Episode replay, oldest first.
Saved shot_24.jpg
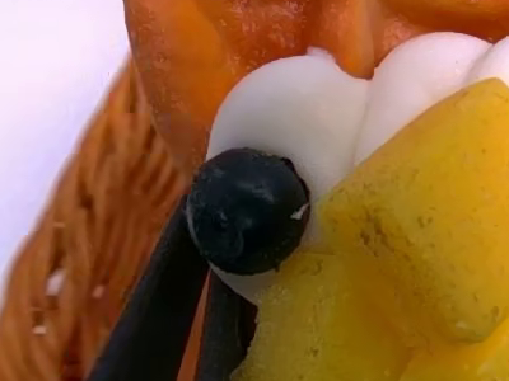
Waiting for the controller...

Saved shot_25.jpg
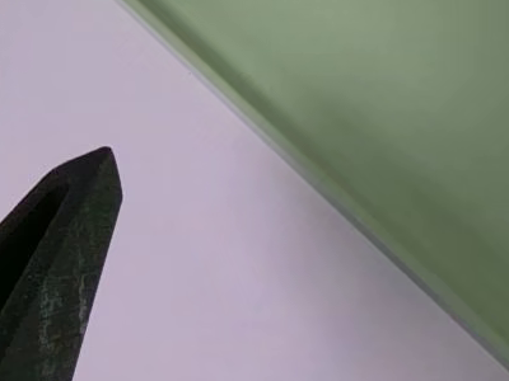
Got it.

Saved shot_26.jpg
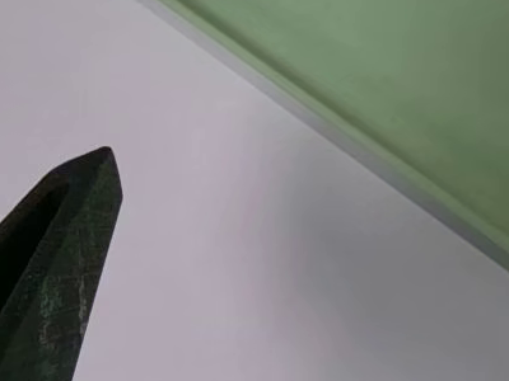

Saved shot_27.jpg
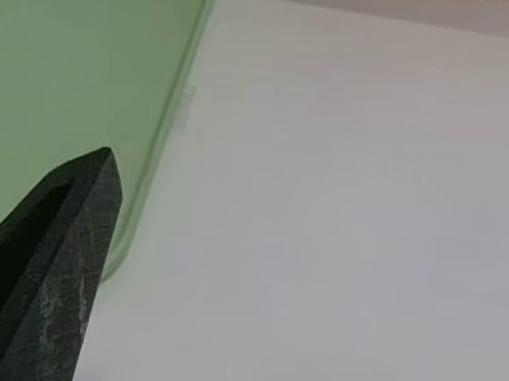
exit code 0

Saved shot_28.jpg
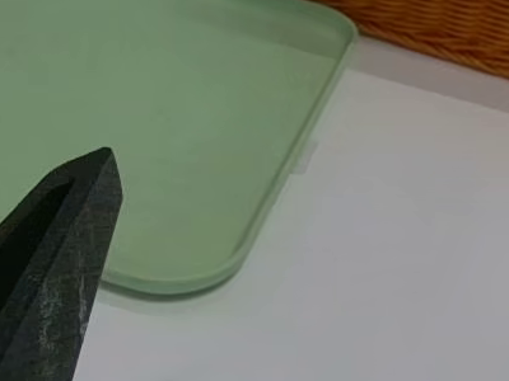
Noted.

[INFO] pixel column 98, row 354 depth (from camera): 11.8 in.
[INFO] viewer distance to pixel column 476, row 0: 18.1 in.
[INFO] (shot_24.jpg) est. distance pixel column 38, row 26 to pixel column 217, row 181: 9.9 in.
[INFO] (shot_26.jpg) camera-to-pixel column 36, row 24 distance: 11.4 in.
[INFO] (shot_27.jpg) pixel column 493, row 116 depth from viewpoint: 16.0 in.
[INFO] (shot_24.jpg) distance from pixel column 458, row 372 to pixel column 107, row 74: 9.7 in.
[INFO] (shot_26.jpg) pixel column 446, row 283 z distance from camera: 8.7 in.
